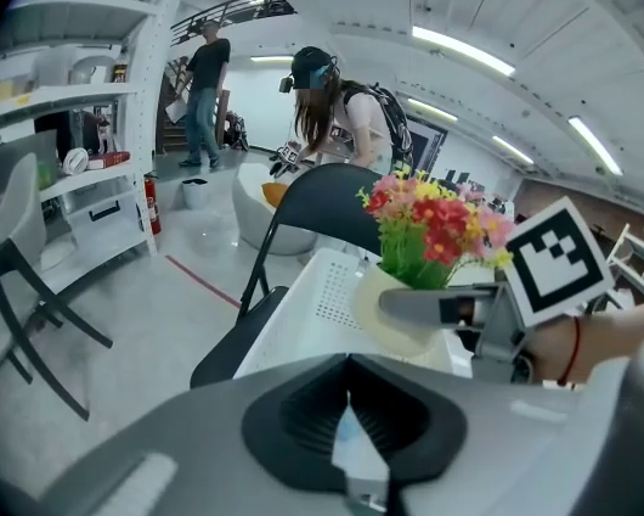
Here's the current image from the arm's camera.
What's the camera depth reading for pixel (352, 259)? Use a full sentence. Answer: The estimated depth of pixel (352, 259) from the camera is 38.3cm.
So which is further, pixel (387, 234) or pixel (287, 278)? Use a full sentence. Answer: Given pixel (387, 234) and pixel (287, 278), the farther one from the lens is pixel (287, 278).
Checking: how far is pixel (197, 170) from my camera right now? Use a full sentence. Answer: The camera is separated from pixel (197, 170) by 257.7cm.
